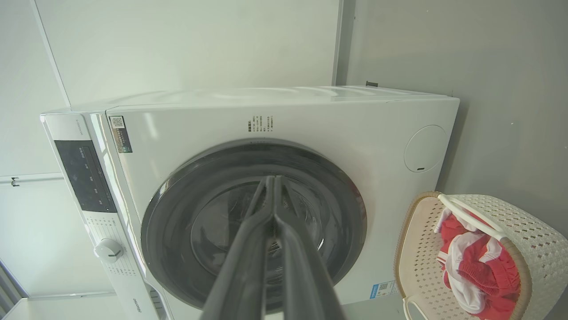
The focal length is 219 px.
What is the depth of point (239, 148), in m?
0.394
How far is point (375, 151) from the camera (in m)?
0.459
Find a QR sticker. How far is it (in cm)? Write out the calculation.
Location: (120, 133)
Endpoints: (115, 115), (125, 152)
Apparent size = √((125 − 115)² + (152 − 115)²) = 38 px
Physical size ≈ 6.5 cm
Distance from the camera = focal length × physical size ÷ apparent size = 219 × 6.5 ÷ 38 = 37.5 cm
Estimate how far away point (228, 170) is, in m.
0.417
